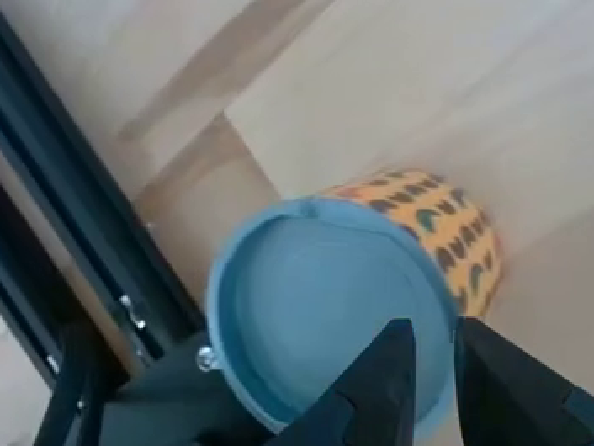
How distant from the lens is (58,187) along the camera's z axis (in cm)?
24.1

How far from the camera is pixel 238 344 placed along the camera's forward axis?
144 mm

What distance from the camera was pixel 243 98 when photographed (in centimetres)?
20.2

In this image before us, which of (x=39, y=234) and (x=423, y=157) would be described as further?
(x=39, y=234)

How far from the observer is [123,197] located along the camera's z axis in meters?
0.239

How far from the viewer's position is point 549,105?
14.8 centimetres

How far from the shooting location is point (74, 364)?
0.241 meters

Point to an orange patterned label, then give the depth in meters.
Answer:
(441, 234), 0.130 meters

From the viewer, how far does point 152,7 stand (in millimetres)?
214

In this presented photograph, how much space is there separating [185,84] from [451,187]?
10.8 cm

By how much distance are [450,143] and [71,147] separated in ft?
0.519

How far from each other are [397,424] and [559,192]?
0.114 metres

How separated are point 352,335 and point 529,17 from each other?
0.331ft

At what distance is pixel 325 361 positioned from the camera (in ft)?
0.437

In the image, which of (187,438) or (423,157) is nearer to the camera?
(423,157)

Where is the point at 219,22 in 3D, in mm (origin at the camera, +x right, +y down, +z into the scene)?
(-26, -70, 200)

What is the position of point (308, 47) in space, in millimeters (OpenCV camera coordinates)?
(5, -58, 184)

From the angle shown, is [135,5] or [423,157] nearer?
[423,157]
